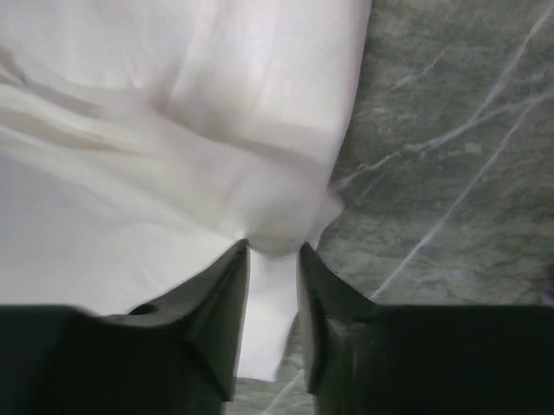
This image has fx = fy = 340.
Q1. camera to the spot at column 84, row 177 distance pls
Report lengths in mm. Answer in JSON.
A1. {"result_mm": 179}

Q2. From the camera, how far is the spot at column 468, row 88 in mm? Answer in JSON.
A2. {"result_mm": 161}

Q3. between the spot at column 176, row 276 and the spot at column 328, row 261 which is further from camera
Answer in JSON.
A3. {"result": "spot at column 176, row 276"}

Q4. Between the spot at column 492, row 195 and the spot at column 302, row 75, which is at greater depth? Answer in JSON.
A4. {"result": "spot at column 492, row 195"}

